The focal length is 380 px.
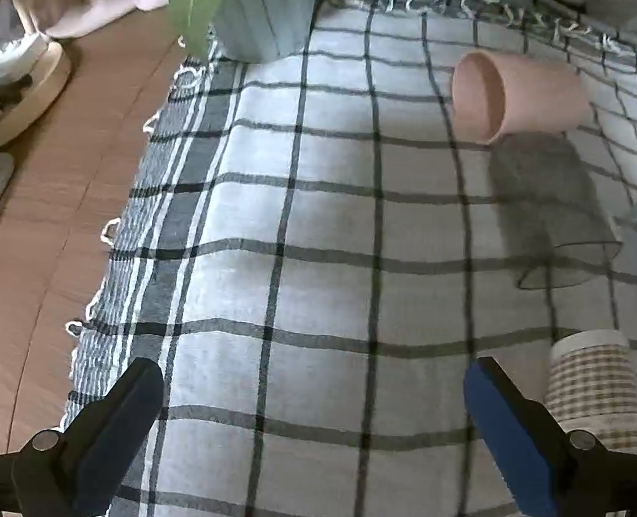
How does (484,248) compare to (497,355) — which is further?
(484,248)

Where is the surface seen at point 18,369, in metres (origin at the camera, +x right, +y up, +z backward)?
(-0.225, -0.084, -0.214)

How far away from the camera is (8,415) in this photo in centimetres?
19.8

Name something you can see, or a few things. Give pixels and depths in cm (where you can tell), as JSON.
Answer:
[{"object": "smoky glass tumbler", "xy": [551, 218]}, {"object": "pink cup", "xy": [517, 98], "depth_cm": 22.1}]

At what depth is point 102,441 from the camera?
0.224ft

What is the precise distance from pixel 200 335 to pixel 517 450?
0.188 metres

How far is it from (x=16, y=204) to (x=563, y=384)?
17.68 inches

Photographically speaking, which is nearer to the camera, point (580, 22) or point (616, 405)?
point (616, 405)

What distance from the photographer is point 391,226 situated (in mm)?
246

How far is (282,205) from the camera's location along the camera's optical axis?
10.03 inches

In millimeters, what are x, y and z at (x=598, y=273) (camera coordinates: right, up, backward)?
(204, -12, -225)

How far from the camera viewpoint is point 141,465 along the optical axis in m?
0.186

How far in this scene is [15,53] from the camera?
308 millimetres

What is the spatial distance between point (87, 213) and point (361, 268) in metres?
0.219

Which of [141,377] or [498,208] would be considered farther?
[498,208]

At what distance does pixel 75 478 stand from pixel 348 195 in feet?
0.756

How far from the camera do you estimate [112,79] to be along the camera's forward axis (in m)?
0.346

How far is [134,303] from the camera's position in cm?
22.9
